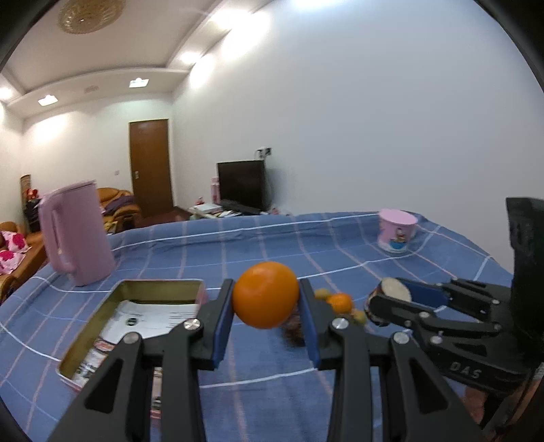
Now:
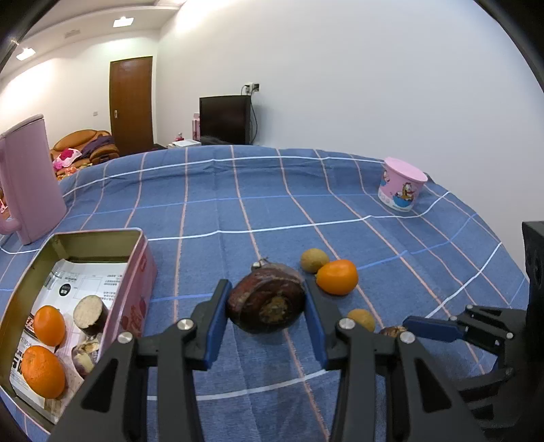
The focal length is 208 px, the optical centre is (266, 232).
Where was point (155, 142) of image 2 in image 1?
[175, 204]
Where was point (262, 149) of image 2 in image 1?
[279, 217]
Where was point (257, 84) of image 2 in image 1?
[269, 148]
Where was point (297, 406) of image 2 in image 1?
[313, 385]
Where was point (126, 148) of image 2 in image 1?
[149, 209]
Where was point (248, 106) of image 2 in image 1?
[262, 170]
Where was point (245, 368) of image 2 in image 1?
[277, 363]
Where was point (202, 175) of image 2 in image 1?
[234, 241]
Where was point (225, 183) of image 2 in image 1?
[253, 247]
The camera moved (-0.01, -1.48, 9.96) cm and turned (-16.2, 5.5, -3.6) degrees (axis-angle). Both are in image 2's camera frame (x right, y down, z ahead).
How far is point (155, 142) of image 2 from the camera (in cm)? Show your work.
Match in image 1: (175, 204)
Lens distortion: too large to triangulate
Depth ≈ 362.6 cm
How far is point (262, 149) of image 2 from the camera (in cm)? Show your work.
Match in image 1: (279, 217)
Lens distortion: too large to triangulate
Depth ≈ 38.7 cm
